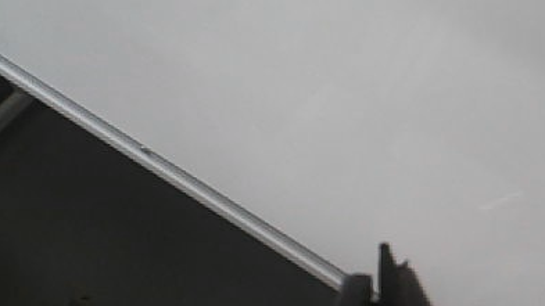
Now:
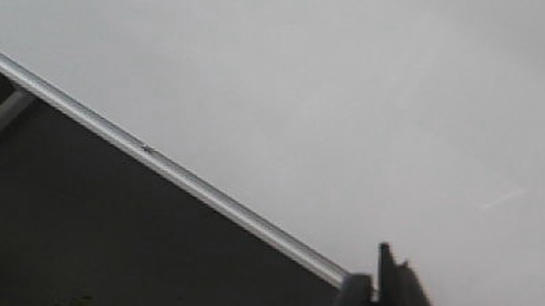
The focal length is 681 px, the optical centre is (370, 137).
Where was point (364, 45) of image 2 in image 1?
[362, 46]
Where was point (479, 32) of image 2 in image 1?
[477, 34]
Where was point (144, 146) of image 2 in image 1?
[143, 147]
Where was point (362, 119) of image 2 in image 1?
[361, 121]
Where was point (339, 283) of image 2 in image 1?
[336, 283]
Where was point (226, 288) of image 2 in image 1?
[224, 289]
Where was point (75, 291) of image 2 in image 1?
[73, 292]
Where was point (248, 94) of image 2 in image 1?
[247, 96]
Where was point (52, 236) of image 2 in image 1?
[49, 236]
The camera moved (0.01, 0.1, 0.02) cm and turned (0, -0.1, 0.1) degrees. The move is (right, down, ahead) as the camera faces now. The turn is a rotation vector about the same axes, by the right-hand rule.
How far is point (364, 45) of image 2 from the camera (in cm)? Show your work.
Same point in image 1: (362, 46)
Lens distortion: small
Corrected for the turn = (362, 46) rotated by (0, 0.1, -0.1) degrees = (363, 46)
Shift in x = 363 - 364 = -1 px, too small to triangulate
Estimated depth: about 41.2 cm
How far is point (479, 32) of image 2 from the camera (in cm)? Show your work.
Same point in image 1: (477, 34)
Lens distortion: small
Corrected for the turn = (477, 34) rotated by (0, 0.1, -0.1) degrees = (478, 34)
Shift in y = 34 - 32 = 2 px, too small to triangulate
Estimated depth: about 37.7 cm
